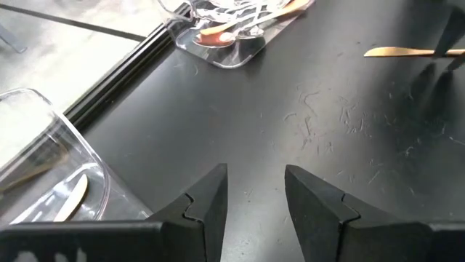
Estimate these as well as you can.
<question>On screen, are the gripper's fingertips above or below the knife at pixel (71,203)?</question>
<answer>above</answer>
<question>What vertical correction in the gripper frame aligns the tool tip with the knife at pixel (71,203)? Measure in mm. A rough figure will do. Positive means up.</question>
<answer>-99</answer>
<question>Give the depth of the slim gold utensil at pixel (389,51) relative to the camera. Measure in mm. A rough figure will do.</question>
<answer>304</answer>
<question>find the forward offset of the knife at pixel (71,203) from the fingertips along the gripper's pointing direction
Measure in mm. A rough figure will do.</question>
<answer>109</answer>
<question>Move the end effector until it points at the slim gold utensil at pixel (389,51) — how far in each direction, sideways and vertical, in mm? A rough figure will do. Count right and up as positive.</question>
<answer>191, 52</answer>
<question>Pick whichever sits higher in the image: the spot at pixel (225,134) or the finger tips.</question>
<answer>the spot at pixel (225,134)</answer>
